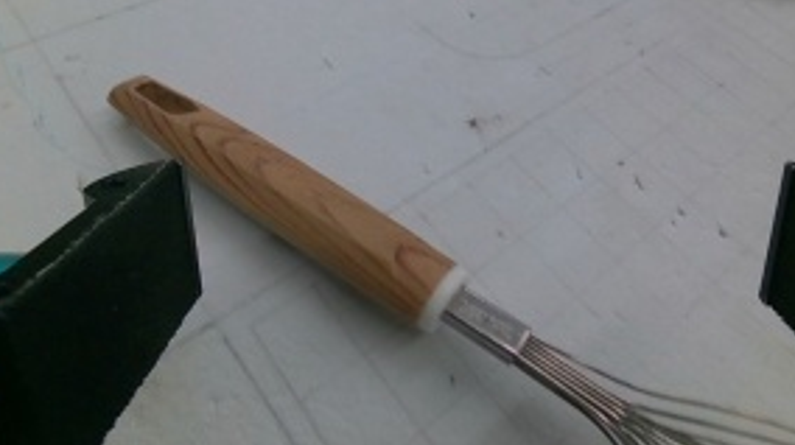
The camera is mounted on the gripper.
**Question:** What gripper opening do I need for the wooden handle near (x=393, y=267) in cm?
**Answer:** 2.0 centimetres

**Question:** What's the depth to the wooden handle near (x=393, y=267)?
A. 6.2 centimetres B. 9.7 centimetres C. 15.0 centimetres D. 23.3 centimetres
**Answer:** C.

